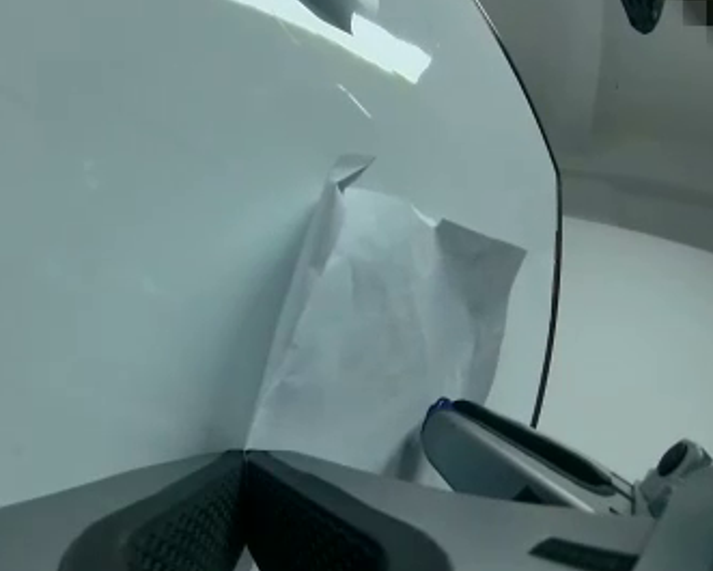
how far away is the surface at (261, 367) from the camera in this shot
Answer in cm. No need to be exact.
~11cm
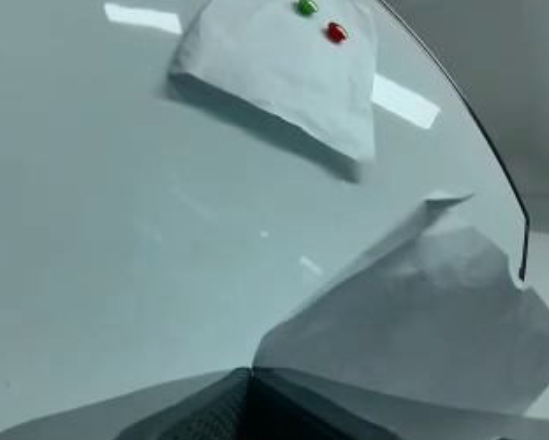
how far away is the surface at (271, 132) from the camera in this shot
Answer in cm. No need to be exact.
~23cm
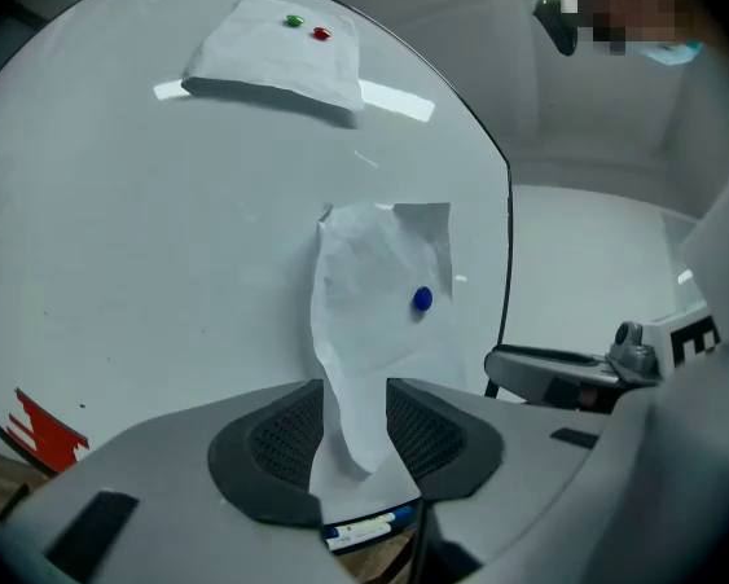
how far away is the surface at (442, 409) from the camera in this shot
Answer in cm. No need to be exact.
~7cm
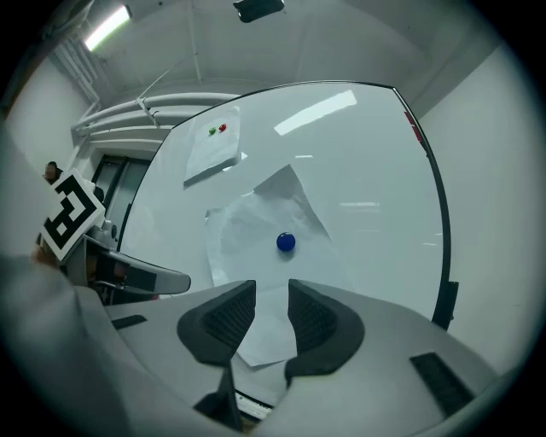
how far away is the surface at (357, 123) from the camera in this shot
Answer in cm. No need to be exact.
~23cm
